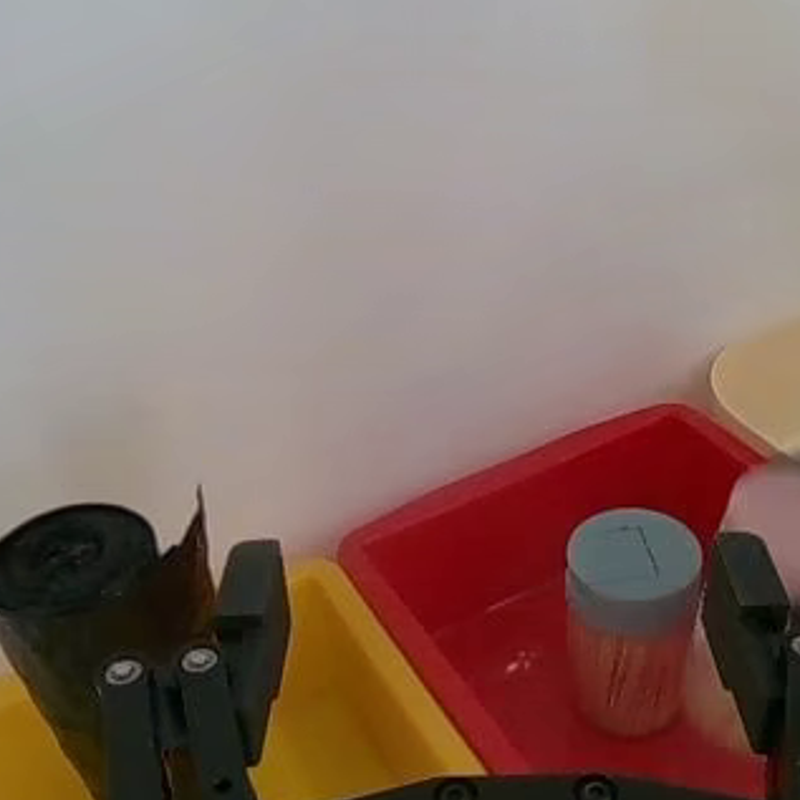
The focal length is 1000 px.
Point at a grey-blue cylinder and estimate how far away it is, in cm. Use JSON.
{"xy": [632, 614], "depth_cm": 35.6}
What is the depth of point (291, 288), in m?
0.358
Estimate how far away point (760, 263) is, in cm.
48.2
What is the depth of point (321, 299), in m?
0.367
